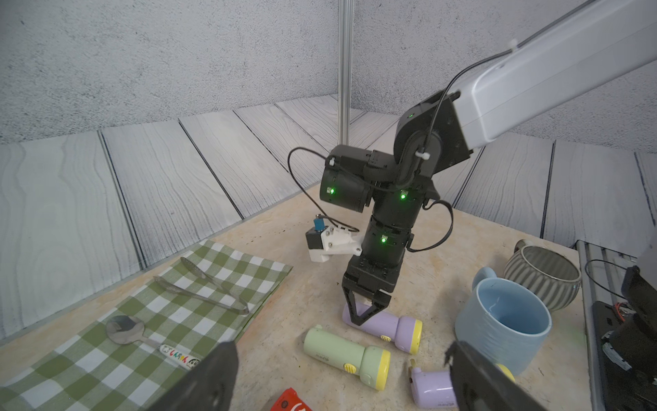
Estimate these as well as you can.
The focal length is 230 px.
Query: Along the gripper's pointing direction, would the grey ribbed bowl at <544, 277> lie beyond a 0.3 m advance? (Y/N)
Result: N.
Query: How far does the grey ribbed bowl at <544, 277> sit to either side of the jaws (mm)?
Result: 336 mm to the right.
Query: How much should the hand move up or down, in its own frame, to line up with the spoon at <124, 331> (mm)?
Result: 198 mm down.
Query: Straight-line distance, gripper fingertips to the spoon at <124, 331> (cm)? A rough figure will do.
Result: About 40 cm.
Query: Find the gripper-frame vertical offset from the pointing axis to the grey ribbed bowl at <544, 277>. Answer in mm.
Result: 159 mm down.
